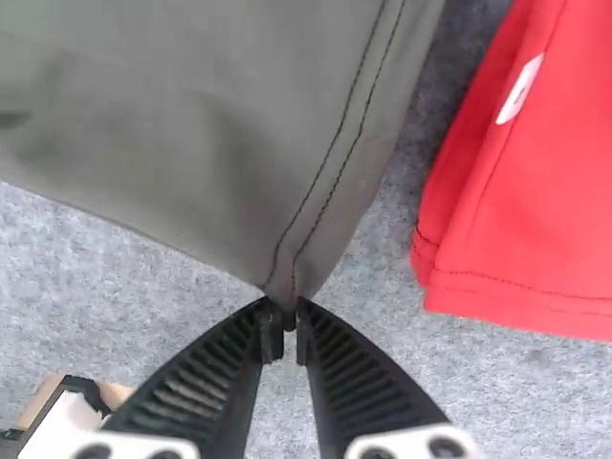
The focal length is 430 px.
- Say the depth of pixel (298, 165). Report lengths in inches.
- 5.7 inches
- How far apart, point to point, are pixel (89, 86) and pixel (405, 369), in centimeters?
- 17.5 centimeters
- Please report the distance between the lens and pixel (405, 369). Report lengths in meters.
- 0.205 meters
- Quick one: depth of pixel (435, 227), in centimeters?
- 15.4 centimeters
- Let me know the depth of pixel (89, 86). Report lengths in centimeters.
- 14.3 centimeters
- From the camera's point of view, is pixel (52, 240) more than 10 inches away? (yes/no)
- no
